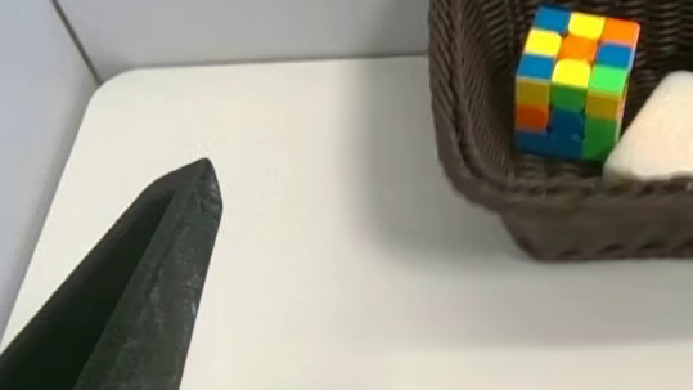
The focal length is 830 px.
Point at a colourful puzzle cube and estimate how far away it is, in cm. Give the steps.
Location: (575, 66)
Edges: (558, 156), (585, 13)
Size in the image = √((585 - 558)² + (156 - 13)²) = 146 px
Actual size ≈ 7.7 cm
Distance = focal length × actual size / size in the image = 830 × 7.7 / 146 = 43.8 cm
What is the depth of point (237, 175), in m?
0.486
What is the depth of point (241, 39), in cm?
53.0
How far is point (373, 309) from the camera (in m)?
0.426
